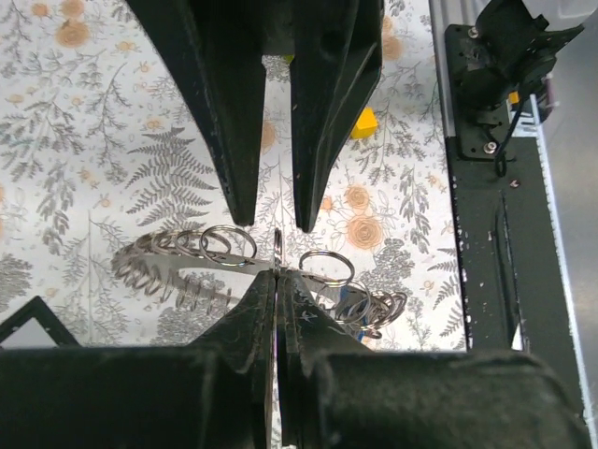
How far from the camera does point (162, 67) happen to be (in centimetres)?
49.2

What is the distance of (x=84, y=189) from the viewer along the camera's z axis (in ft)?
1.436

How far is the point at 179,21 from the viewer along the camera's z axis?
4.76 inches

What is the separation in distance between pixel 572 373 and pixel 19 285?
59.5 cm

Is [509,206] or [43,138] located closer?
[43,138]

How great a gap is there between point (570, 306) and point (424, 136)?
260 millimetres

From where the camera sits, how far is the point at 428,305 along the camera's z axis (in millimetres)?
446

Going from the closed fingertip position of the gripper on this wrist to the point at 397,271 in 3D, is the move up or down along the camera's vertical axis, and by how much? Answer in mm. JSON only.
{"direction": "down", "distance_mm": 33}

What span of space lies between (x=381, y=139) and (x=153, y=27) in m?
0.406

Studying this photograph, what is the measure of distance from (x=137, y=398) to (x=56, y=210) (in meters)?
0.471

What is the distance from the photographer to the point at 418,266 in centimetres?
45.8

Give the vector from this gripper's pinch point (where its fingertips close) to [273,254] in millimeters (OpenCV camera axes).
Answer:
(-21, 12, 275)

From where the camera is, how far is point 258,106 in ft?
0.570

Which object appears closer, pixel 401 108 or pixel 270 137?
pixel 270 137

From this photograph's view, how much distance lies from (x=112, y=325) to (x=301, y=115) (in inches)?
13.97

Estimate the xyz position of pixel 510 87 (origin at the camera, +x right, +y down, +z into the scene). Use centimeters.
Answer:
(24.8, -16.0, 47.5)

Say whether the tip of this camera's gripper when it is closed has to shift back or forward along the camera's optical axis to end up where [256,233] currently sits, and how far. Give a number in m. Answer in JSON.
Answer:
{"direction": "forward", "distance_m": 0.298}

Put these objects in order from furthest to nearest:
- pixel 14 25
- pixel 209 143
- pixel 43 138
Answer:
pixel 14 25 → pixel 43 138 → pixel 209 143

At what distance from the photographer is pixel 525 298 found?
0.457 meters

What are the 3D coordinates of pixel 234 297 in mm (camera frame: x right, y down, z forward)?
(-69, 78, 423)

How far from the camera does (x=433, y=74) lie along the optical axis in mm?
538

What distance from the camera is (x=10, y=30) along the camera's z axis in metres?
0.483

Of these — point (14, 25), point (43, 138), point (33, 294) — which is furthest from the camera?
point (14, 25)

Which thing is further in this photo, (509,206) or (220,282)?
(509,206)

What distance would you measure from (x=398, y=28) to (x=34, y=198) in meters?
0.504

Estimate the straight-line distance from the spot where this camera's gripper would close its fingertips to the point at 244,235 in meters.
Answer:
0.285

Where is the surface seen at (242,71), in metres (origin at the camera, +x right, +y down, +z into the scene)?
(-0.022, -0.059, 0.156)
